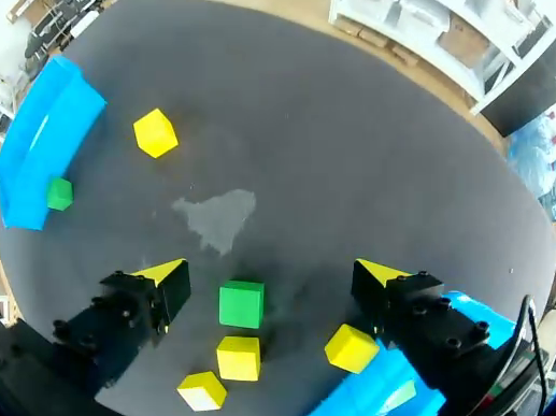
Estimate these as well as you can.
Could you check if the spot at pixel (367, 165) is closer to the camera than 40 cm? Yep
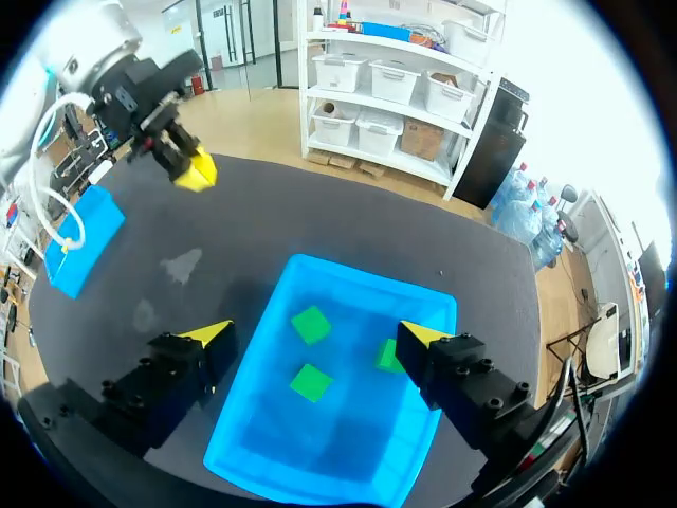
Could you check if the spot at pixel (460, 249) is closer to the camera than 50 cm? Yep
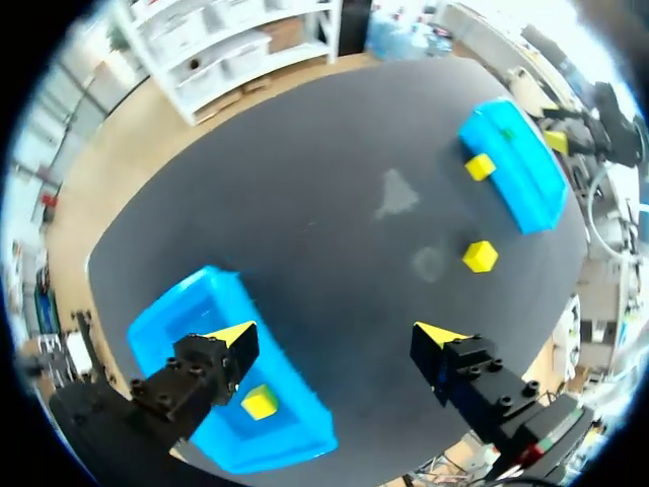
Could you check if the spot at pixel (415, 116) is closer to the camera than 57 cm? Yep
